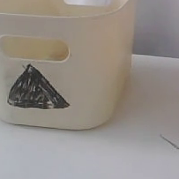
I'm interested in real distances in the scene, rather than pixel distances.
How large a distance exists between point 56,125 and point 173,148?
0.143 metres

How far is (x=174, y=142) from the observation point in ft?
1.629

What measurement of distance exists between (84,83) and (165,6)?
34.3cm

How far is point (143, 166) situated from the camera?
1.500 ft

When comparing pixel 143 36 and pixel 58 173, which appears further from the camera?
pixel 143 36

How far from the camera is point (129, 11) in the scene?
0.521 m

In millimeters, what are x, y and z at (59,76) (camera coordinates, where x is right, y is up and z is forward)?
(-33, 14, 481)

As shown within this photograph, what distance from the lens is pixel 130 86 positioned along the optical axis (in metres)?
0.638

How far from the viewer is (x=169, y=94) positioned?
2.000ft

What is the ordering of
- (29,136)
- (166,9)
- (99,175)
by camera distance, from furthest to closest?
1. (166,9)
2. (29,136)
3. (99,175)

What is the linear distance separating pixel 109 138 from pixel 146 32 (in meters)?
0.343

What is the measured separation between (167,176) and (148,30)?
1.341 ft

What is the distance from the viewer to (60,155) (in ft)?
1.585

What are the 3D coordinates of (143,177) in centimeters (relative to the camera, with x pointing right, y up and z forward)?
(5.5, -9.1, 44.0)

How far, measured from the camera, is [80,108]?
0.508m

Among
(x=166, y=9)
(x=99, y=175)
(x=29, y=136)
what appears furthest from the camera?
(x=166, y=9)

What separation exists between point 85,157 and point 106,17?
0.153 metres

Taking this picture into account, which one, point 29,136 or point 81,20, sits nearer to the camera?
point 81,20

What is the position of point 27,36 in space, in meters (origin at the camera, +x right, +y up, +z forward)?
(-0.064, 0.055, 0.464)

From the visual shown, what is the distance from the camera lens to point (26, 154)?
0.488 m

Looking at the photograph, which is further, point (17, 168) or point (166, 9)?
point (166, 9)

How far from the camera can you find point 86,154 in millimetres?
483
